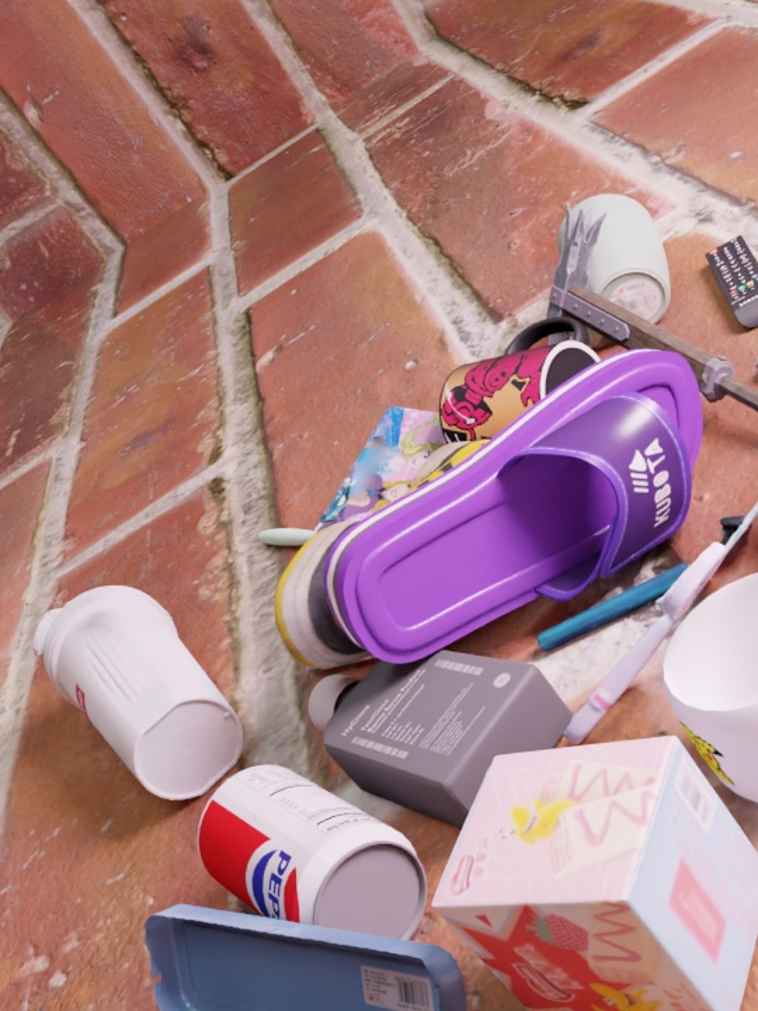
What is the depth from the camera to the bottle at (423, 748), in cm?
72.8
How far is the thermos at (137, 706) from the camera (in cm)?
90.3
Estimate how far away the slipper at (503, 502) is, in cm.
73.7
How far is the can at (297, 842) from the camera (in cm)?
66.2
